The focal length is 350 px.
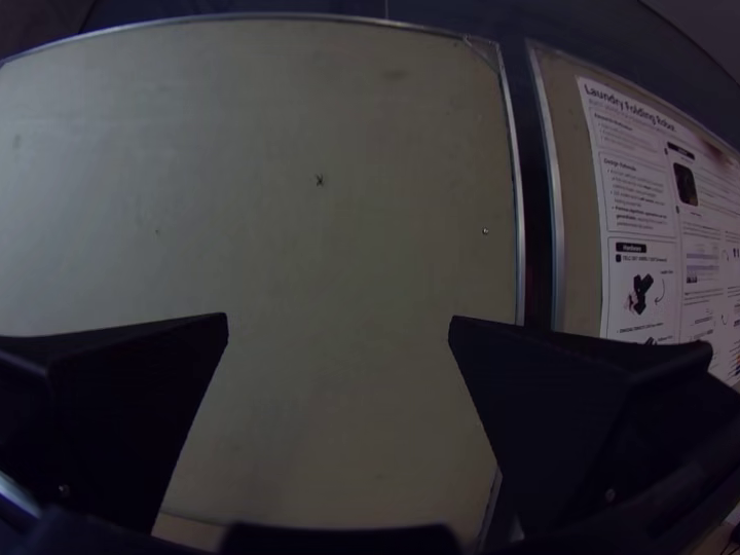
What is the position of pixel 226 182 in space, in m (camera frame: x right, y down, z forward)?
(-0.251, -0.164, 0.568)

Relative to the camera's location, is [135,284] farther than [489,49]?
No

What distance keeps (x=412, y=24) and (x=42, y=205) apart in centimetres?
92.8

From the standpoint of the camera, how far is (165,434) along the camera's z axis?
0.224 feet

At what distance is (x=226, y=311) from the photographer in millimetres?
556

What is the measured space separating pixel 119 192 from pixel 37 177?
0.888 feet

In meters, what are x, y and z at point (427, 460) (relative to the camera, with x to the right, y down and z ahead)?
(0.110, 0.341, 0.585)

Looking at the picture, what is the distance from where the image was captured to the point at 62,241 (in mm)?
511

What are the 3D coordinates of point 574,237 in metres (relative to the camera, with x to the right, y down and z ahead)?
(0.411, -0.067, 0.622)

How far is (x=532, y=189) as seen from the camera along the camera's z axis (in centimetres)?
63.4

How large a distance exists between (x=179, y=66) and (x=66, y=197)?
1.225 ft

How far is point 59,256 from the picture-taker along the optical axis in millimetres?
509

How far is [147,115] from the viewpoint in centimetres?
55.0

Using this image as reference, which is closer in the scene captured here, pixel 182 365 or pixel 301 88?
pixel 182 365

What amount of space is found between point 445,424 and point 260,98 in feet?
2.290

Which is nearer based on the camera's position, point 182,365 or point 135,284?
point 182,365

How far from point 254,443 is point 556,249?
655 millimetres

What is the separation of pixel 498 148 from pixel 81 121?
0.904 metres

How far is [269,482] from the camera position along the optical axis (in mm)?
545

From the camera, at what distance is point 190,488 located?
0.522m

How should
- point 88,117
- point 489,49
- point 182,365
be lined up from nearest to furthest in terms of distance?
point 182,365 → point 88,117 → point 489,49

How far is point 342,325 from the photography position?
1.902 ft

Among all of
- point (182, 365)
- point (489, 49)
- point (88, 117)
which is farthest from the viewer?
point (489, 49)
